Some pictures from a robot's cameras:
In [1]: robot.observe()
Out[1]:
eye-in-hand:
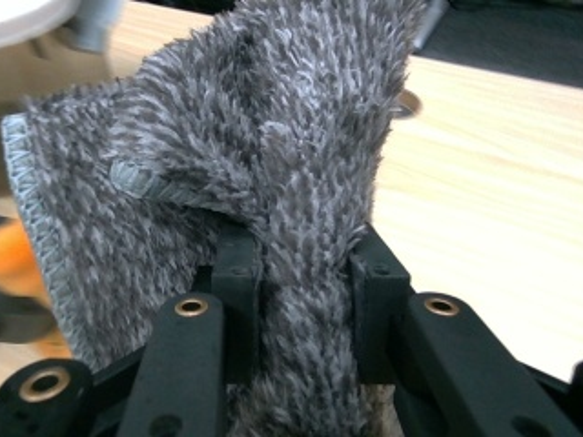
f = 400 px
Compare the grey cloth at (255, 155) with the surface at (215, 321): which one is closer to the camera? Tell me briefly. Should be the surface at (215, 321).
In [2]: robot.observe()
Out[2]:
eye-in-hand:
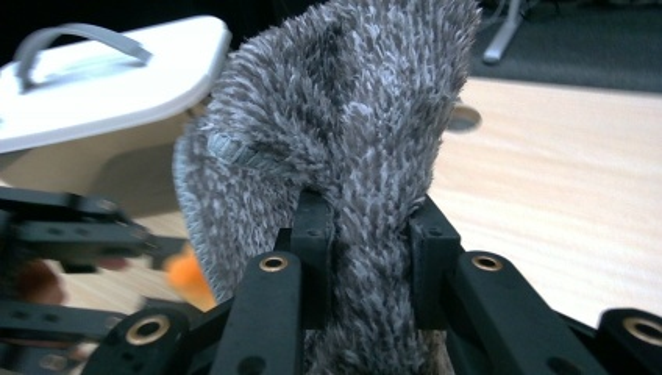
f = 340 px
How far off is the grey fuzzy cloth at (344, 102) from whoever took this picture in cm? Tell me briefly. 9.0 cm from the camera.
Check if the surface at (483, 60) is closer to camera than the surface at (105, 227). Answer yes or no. no
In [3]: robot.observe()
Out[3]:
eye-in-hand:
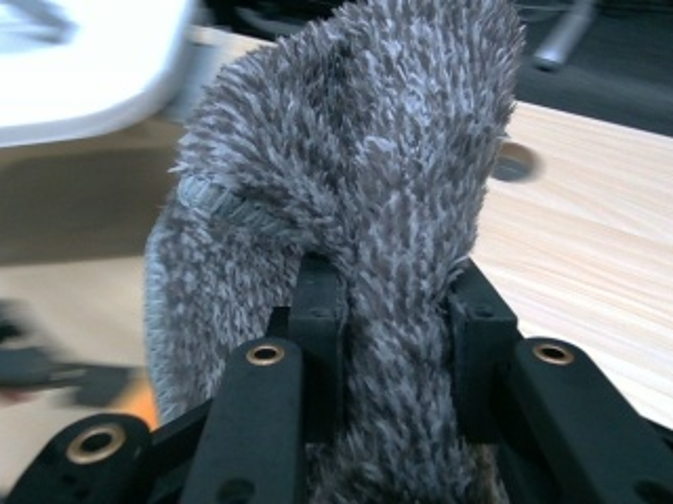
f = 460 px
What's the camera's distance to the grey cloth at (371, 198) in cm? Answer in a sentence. Its depth is about 8.5 cm.
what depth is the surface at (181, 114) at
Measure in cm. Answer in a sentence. Its depth is about 25.9 cm.
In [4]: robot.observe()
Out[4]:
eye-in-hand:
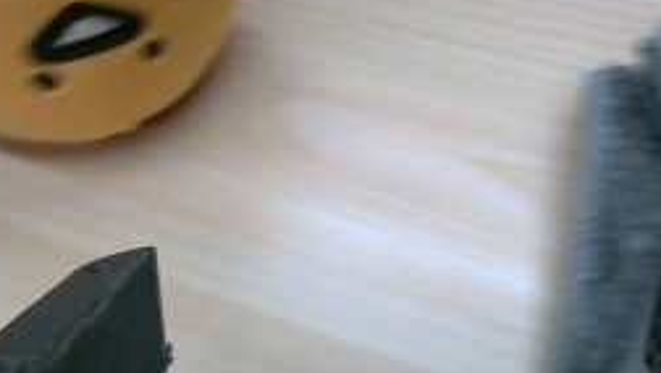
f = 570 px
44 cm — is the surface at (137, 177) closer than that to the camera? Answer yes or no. yes
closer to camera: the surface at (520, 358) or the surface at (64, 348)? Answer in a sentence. The surface at (64, 348) is closer.
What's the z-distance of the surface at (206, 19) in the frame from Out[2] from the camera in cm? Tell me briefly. About 34.9 cm from the camera.
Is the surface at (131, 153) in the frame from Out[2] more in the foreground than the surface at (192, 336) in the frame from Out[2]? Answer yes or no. no
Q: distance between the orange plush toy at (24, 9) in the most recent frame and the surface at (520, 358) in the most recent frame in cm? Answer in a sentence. I'd say 14.8 cm.
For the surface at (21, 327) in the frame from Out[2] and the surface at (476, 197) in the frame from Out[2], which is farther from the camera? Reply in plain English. The surface at (476, 197) in the frame from Out[2], I'd say.
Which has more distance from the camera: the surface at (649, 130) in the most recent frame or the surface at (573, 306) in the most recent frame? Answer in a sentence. The surface at (649, 130) in the most recent frame is further away.
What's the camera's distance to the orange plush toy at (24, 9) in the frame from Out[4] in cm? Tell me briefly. Looks like 14.0 cm.
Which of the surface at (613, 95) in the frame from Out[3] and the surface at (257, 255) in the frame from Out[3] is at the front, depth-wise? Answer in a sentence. The surface at (257, 255) in the frame from Out[3] is in front.
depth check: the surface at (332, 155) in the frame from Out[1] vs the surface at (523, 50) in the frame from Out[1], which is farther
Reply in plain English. The surface at (523, 50) in the frame from Out[1], I'd say.
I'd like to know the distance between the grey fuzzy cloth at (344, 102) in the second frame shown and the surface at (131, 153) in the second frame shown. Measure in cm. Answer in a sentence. My estimate is 43.7 cm.
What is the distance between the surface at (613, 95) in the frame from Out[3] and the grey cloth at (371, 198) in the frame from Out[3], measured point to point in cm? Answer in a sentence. It's about 166.0 cm.
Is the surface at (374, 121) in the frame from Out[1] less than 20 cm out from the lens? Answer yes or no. yes
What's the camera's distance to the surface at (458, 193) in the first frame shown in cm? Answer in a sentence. The camera is 29.5 cm from the surface at (458, 193) in the first frame shown.
